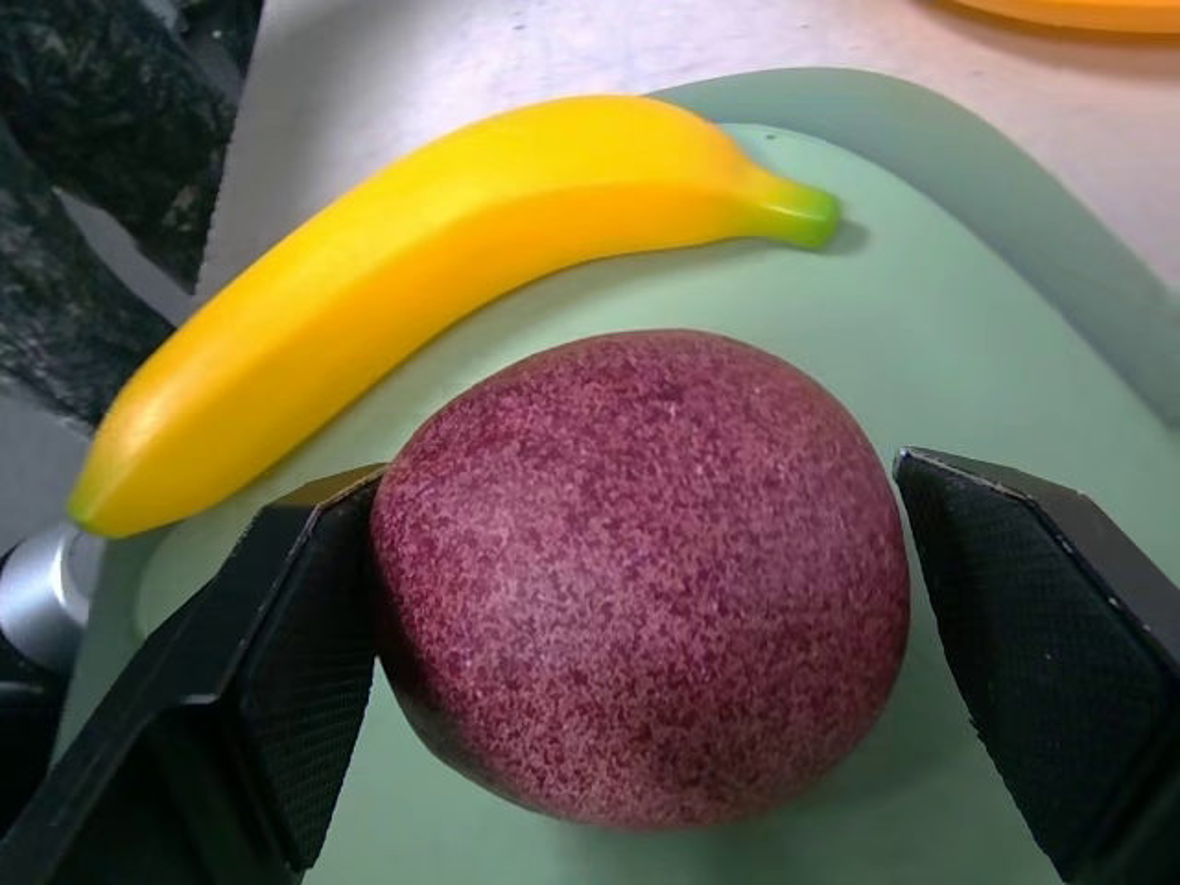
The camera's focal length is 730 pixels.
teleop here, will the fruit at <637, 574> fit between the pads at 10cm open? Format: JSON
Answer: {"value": true}
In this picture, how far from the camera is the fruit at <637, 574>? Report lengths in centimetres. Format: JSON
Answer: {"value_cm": 6.6}
